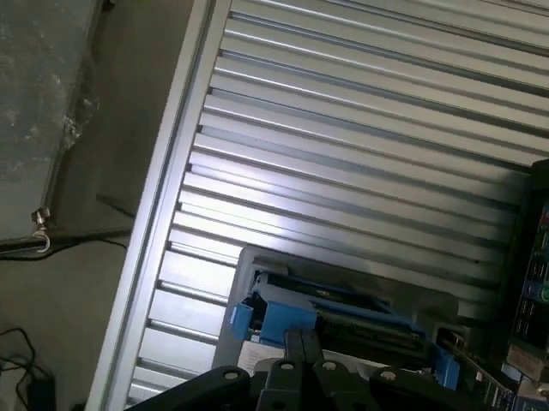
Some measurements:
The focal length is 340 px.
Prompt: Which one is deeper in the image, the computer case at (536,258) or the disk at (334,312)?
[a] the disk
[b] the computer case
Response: b

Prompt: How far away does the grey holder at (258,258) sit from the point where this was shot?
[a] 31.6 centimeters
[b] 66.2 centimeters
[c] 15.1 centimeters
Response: a

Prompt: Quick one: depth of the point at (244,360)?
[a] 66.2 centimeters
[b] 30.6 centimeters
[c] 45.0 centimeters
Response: b

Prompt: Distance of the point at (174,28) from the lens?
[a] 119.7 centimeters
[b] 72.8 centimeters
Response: a

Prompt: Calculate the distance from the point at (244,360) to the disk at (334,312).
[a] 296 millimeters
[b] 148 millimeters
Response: b

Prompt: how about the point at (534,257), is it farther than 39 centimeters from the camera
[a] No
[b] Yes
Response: a

